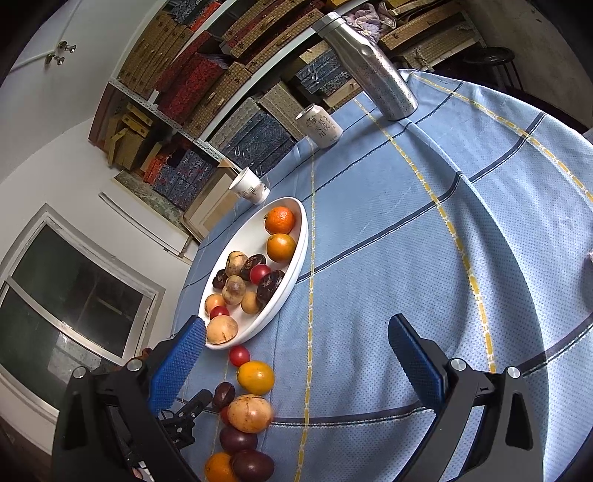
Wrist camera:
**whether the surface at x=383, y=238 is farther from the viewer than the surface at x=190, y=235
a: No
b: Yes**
a

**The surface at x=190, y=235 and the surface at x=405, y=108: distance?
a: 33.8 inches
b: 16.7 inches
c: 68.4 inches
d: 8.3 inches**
c

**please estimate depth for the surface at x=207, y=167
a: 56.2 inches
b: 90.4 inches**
a

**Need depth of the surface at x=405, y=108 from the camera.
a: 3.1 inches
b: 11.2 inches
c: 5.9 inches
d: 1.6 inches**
b

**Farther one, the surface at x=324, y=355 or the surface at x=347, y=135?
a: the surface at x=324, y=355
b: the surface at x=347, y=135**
b

